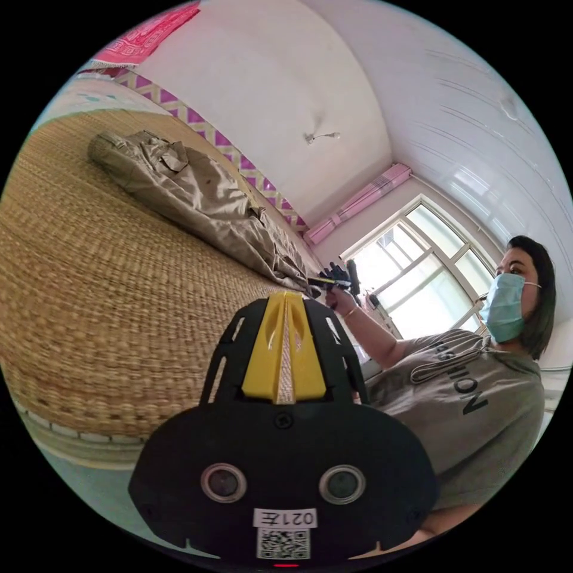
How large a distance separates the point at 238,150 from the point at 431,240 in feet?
11.802

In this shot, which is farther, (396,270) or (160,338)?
(396,270)

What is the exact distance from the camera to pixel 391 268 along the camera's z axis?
2834mm

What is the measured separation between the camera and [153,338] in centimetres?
16.0

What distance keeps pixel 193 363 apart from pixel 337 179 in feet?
12.126

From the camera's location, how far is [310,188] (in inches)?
112.83

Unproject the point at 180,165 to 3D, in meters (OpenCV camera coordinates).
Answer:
(-0.341, -0.397, 0.369)

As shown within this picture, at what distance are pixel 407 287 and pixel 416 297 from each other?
23.1 centimetres

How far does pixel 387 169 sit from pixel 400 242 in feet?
5.947

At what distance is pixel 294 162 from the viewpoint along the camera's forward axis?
91.67 inches

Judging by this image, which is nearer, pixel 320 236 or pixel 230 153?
pixel 230 153

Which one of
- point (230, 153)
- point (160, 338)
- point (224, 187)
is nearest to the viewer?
point (160, 338)

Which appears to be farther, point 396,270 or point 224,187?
point 396,270

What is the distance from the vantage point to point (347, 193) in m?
3.188

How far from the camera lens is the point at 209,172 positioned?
0.467 metres

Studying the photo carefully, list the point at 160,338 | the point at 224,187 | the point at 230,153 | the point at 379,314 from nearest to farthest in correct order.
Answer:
1. the point at 160,338
2. the point at 224,187
3. the point at 230,153
4. the point at 379,314

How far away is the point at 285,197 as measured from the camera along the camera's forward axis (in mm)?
2866

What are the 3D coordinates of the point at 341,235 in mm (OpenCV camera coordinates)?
(1068, -1178, 3294)

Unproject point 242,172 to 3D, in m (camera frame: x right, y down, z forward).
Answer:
(-0.722, -1.830, 2.149)

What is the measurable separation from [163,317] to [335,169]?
11.717ft

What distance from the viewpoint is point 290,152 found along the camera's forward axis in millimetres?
2167

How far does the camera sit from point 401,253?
9.089ft

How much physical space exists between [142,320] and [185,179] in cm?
39.9
